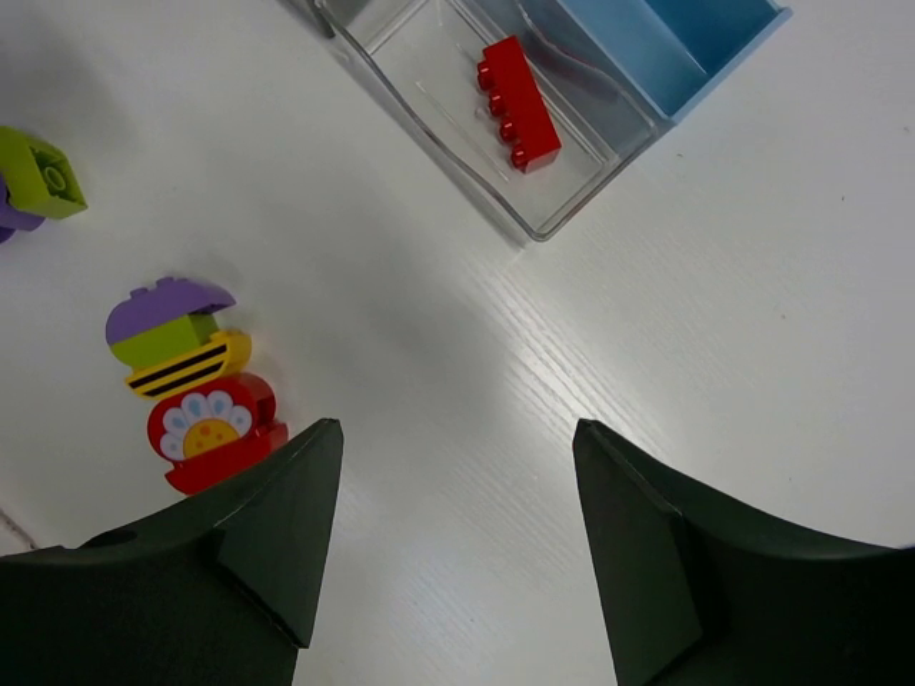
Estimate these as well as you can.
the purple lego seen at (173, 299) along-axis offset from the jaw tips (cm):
13.9
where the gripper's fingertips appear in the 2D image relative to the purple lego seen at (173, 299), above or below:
below
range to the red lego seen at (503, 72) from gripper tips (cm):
22.2
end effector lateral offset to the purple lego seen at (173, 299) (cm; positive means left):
15.5
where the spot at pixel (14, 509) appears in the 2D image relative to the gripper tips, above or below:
below
